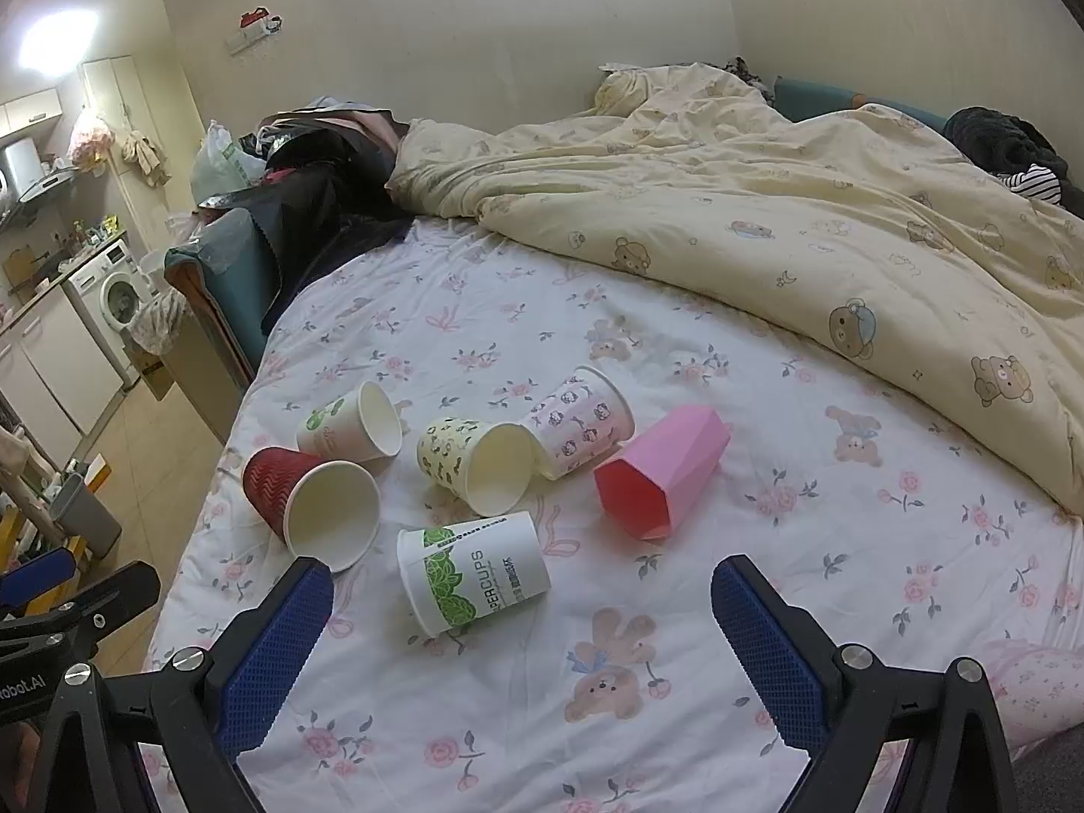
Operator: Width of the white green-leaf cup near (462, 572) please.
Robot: approx. 8.1 centimeters
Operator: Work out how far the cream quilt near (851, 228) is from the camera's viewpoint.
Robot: approx. 42.9 centimeters
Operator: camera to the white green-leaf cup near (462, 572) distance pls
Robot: approx. 25.3 centimeters
